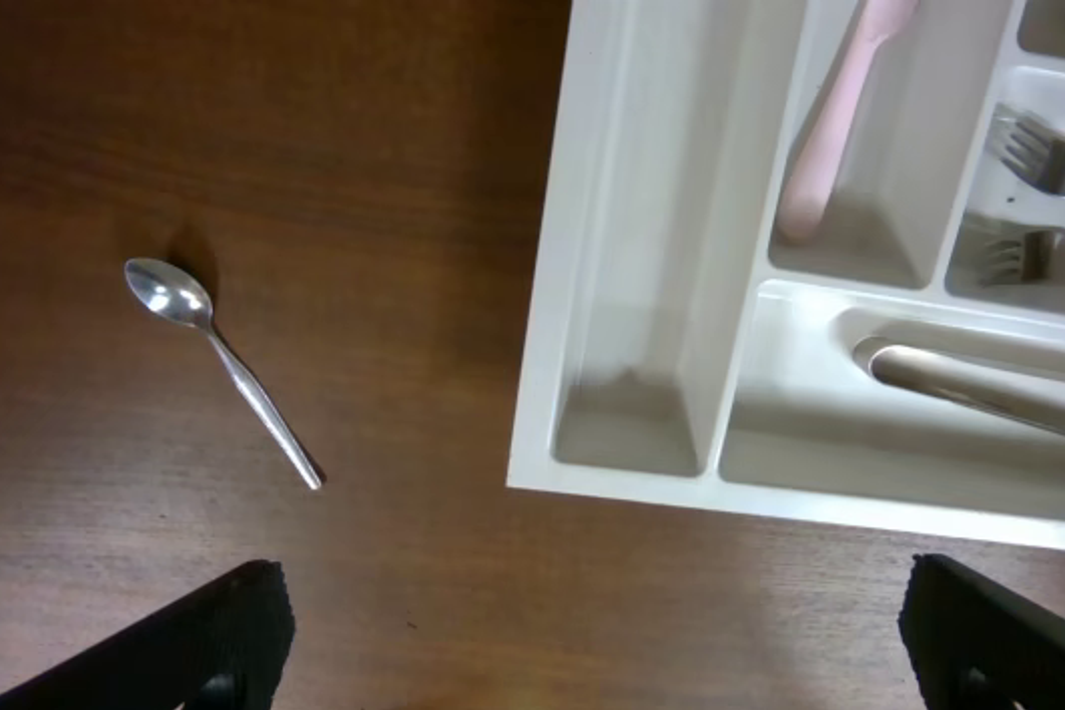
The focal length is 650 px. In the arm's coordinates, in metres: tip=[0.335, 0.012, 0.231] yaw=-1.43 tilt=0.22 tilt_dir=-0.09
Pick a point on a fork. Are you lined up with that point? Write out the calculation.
Fork: pixel (1047, 159)
Going straight down, the gripper lands at: (575, 318)
Gap right in the picture ≈ 0.230 m
Gap up in the picture ≈ 0.078 m
Picture right, in the arm's axes = (cos(yaw), sin(yaw)) = (cos(-1.43), sin(-1.43)) = (0.140, -0.990)
Picture up, in the arm's axes = (-sin(yaw), cos(yaw)) = (0.990, 0.140)
Move = gap right × picture right + gap up × picture up = 0.230 × (0.140, -0.990) + 0.078 × (0.990, 0.140) = (0.109, -0.217) m
Target = tip + move = (0.335, 0.012) + (0.109, -0.217) = (0.444, -0.205) m
Distance to move = √(0.109² + (-0.217)²) = 0.243 m
Lined up (within 0.02 m)? 0.243 ≥ 0.02, so no
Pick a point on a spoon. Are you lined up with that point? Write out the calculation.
Spoon: pixel (165, 287)
Going straight down, the gripper lands at: (575, 318)
Gap right in the picture ≈ -0.190 m
Gap up in the picture ≈ 0.016 m
Picture right, in the arm's axes = (cos(yaw), sin(yaw)) = (cos(-1.43), sin(-1.43)) = (0.140, -0.990)
Picture up, in the arm's axes = (-sin(yaw), cos(yaw)) = (0.990, 0.140)
Move = gap right × picture right + gap up × picture up = -0.190 × (0.140, -0.990) + 0.016 × (0.990, 0.140) = (-0.011, 0.190) m
Target = tip + move = (0.335, 0.012) + (-0.011, 0.190) = (0.324, 0.202) m
Distance to move = √((-0.011)² + 0.190²) = 0.190 m
Lined up (within 0.02 m)? 0.190 ≥ 0.02, so no
